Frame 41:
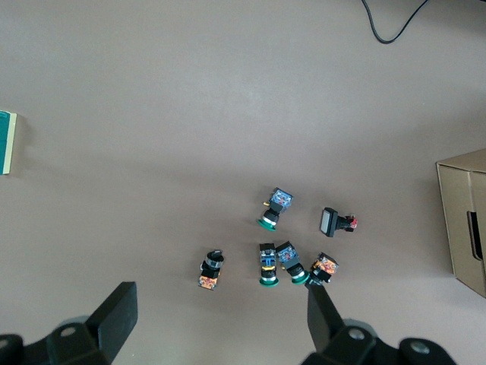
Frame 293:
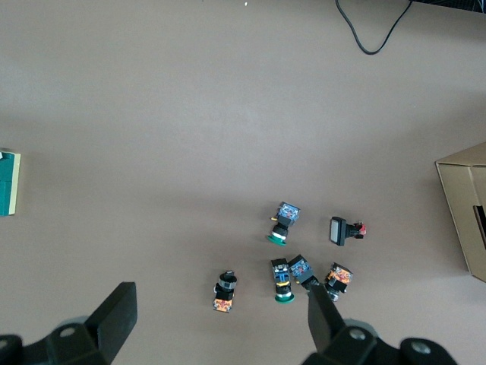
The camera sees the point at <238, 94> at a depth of 552 mm.
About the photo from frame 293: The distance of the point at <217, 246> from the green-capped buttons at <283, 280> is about 143 mm.
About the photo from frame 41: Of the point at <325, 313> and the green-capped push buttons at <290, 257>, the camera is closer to the point at <325, 313>.
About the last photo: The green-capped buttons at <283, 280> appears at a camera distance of 552 mm.
